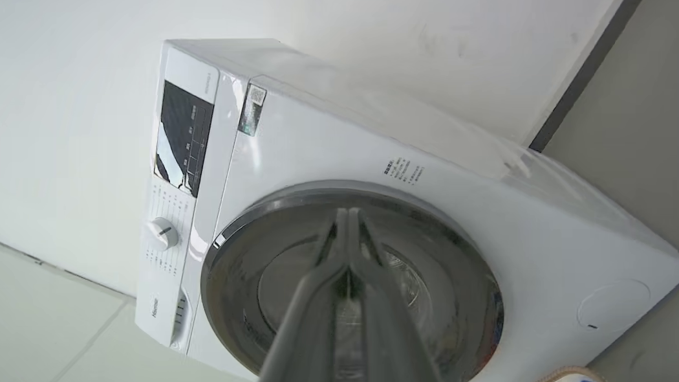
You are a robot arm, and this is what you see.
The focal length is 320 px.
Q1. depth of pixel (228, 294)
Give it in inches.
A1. 20.6

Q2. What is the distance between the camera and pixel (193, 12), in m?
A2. 0.931

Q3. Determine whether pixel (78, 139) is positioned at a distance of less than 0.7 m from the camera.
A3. Nope

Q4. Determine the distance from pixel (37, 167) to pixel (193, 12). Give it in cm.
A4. 90.7

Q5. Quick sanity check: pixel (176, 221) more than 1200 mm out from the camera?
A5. Nope

